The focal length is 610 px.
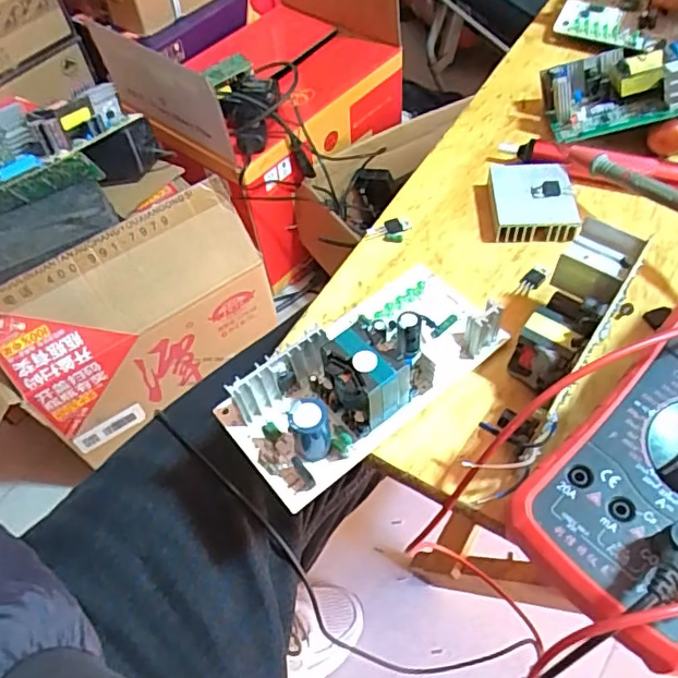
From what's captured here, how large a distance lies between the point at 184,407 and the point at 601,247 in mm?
280

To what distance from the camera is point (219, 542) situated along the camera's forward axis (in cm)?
36.6

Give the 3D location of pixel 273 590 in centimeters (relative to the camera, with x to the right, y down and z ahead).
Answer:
(-3.9, 15.0, 36.2)

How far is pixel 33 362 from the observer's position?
2.150ft

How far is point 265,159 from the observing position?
2.902 feet

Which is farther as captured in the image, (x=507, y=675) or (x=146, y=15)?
(x=146, y=15)

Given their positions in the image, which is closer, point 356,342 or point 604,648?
point 356,342

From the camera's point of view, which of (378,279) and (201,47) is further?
(201,47)

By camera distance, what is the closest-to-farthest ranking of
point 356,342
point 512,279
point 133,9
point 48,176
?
point 356,342, point 512,279, point 48,176, point 133,9

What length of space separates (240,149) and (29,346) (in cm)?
40.7

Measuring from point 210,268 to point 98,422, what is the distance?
24.4 centimetres

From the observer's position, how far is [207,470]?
1.248ft

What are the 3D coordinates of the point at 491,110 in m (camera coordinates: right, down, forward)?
(0.113, -0.170, 0.451)

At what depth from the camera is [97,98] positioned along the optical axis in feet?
2.476

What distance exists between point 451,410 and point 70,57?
1.038m

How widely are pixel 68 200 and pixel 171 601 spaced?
514 mm

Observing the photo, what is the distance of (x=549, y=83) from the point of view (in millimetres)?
422

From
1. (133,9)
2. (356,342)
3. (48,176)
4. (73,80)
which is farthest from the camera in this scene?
(73,80)

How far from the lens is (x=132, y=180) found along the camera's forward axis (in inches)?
31.45

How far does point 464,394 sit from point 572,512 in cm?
9.0

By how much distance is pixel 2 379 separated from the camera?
0.657m

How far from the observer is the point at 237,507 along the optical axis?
0.374 m

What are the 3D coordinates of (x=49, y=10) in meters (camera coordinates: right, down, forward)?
(-0.460, -0.522, 0.962)
